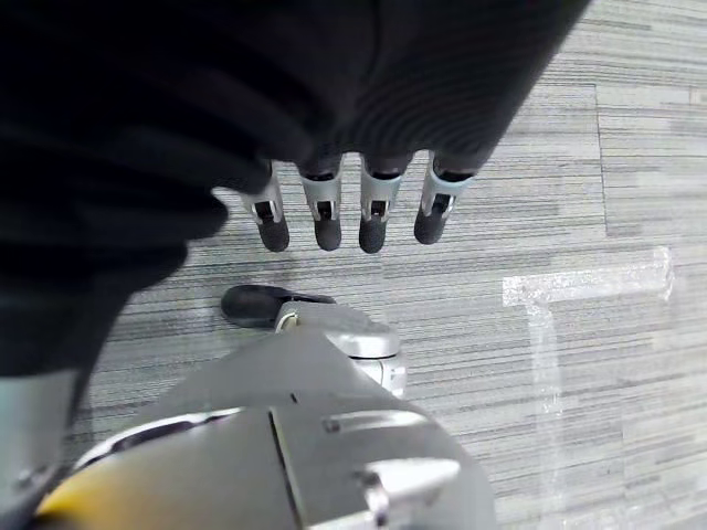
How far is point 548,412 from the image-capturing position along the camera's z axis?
61.6cm

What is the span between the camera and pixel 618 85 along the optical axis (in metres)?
0.643

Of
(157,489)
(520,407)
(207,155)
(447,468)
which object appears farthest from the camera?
(520,407)

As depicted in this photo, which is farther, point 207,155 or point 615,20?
point 615,20

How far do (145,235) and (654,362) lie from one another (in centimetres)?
86.8

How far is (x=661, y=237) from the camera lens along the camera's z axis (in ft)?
2.144

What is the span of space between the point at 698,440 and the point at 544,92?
72.6 centimetres

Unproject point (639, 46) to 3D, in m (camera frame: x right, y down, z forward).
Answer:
(0.572, -0.447, 0.652)

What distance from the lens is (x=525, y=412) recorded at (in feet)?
1.997

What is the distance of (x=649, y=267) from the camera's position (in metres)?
0.648

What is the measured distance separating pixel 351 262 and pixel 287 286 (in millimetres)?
110

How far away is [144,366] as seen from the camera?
19.36 inches

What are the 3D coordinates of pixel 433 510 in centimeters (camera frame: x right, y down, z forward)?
(3.3, 7.7, 11.9)

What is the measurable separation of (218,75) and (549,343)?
27.55 inches

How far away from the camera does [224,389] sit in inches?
5.95

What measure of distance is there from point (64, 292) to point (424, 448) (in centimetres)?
12.6

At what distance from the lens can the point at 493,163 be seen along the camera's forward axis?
603 millimetres

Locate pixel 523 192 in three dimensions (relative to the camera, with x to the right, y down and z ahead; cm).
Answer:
(32.4, -15.7, 61.2)

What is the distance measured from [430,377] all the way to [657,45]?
772mm

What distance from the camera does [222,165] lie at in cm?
6.5

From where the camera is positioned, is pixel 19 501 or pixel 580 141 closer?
pixel 19 501

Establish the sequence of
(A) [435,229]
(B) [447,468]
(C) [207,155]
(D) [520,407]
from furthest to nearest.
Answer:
1. (D) [520,407]
2. (A) [435,229]
3. (B) [447,468]
4. (C) [207,155]

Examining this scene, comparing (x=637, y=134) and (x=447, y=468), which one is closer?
(x=447, y=468)
